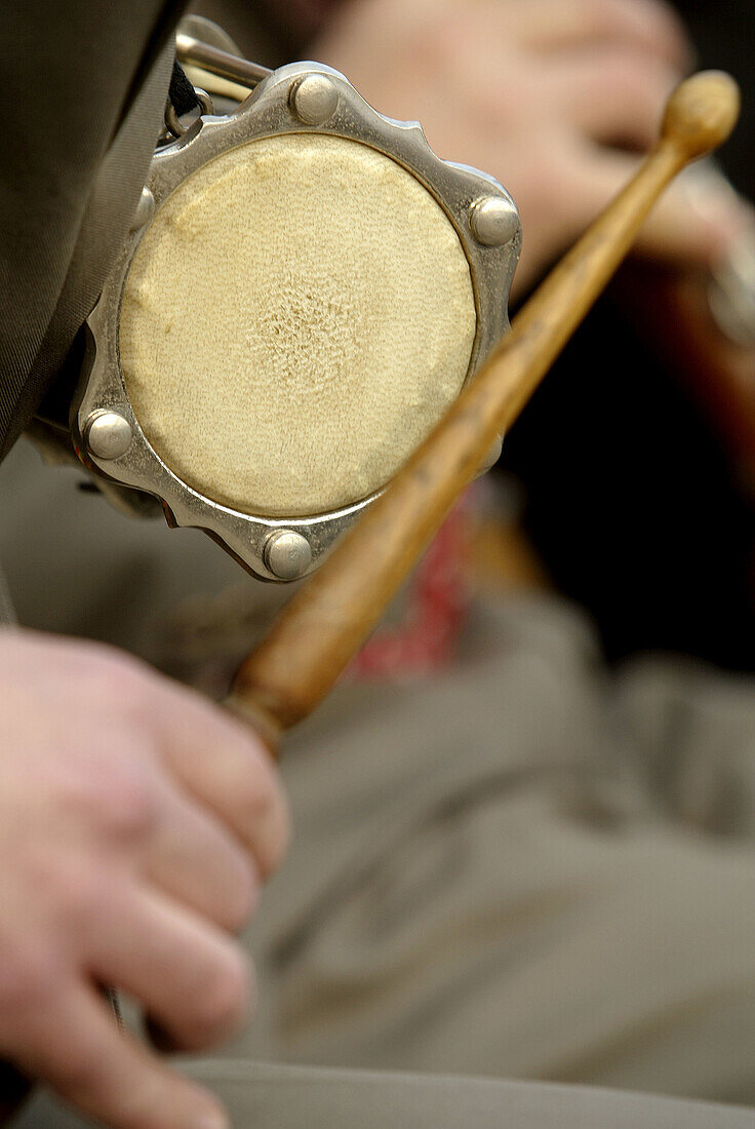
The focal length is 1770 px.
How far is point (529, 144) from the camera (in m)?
0.450
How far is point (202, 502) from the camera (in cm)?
35.9
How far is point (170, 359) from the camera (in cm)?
35.0
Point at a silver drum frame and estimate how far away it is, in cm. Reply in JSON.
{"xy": [169, 170], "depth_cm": 34.4}
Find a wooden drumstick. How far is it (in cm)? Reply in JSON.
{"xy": [465, 438], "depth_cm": 34.6}
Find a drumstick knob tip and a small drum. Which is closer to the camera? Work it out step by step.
Drumstick knob tip: pixel (702, 113), depth ≈ 39.6 cm
Small drum: pixel (292, 315), depth ≈ 35.6 cm
Comparison: 35.6 < 39.6
Answer: small drum
